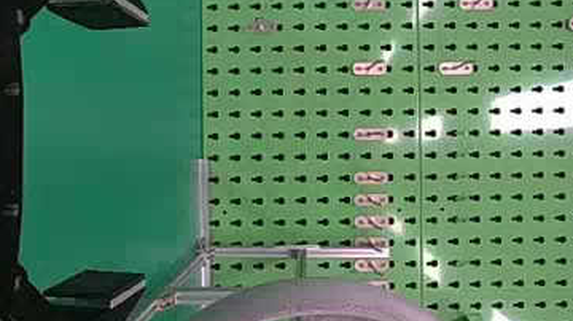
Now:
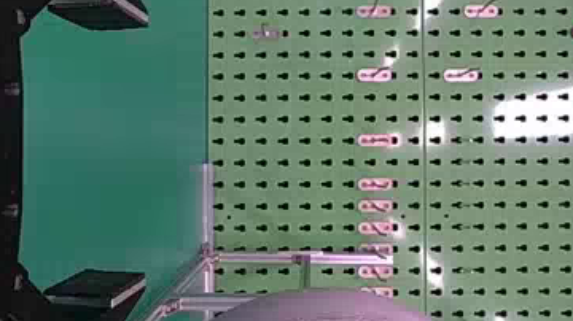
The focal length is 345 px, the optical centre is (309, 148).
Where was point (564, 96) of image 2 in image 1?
[559, 88]
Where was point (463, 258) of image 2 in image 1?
[460, 250]
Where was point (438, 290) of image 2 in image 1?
[434, 282]
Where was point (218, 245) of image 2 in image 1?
[214, 240]
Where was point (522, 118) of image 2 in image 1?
[518, 110]
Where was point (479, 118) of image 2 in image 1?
[475, 111]
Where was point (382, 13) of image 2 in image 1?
[377, 6]
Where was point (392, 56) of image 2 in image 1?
[387, 49]
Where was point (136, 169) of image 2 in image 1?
[129, 163]
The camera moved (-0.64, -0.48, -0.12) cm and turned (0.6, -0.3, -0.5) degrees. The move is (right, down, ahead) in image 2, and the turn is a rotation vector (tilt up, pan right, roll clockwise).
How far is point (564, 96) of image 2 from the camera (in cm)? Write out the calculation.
In image 1: (559, 88)
Lens distortion: small
Corrected for the turn = (559, 88) rotated by (-0.6, 0.3, 0.5) degrees = (562, 94)
Parallax in x = 562 − 564 = -2 px, too small to triangulate
Depth by eye ≈ 78.1 cm
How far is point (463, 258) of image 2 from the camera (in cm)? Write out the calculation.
In image 1: (460, 250)
Lens distortion: small
Corrected for the turn = (460, 250) rotated by (-0.6, 0.3, 0.5) degrees = (462, 256)
Parallax in y = 256 − 258 = -2 px, too small to triangulate
Depth by eye ≈ 77.1 cm
